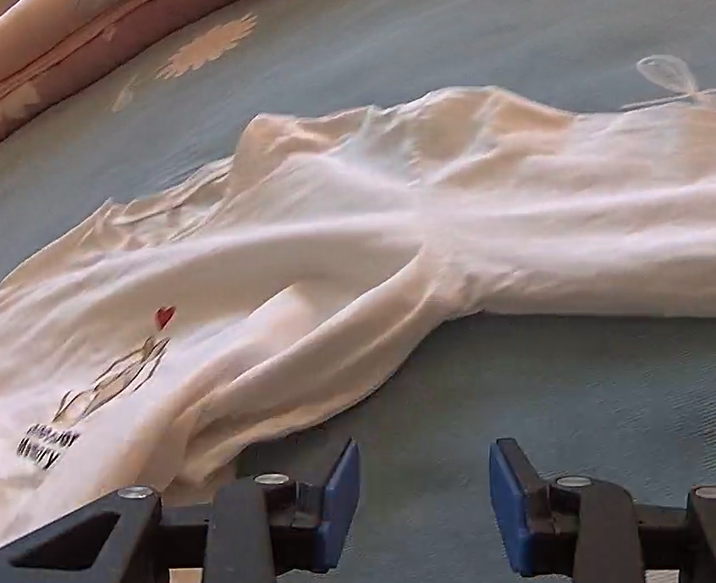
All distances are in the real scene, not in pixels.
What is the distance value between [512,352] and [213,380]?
0.430 ft

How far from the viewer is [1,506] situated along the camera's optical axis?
0.27 m

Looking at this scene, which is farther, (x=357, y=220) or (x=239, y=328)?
(x=357, y=220)

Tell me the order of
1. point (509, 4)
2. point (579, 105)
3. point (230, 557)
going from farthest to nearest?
point (509, 4) > point (579, 105) > point (230, 557)

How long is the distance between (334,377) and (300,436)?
32 mm

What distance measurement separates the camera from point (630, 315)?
233 mm

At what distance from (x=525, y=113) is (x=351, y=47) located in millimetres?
254

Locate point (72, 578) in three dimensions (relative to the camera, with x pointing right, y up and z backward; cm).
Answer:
(-3.4, -3.3, -6.3)

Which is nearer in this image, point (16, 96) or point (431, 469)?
point (431, 469)

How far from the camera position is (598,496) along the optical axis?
90mm

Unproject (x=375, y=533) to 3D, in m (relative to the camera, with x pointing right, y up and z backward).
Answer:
(0.005, -0.091, -0.227)

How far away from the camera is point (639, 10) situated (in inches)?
15.14

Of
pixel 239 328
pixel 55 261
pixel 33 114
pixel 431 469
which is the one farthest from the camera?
pixel 33 114

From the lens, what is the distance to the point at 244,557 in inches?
2.94

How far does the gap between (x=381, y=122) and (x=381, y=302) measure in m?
0.17

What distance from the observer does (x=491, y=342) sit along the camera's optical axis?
0.26m

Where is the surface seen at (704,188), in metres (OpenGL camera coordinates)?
(0.153, 0.047, -0.248)

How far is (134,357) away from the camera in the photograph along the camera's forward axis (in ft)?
1.23

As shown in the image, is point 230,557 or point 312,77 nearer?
point 230,557

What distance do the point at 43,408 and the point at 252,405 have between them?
0.21 meters

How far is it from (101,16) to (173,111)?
45.5 centimetres

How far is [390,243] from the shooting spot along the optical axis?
1.020ft

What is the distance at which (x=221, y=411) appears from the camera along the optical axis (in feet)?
0.88
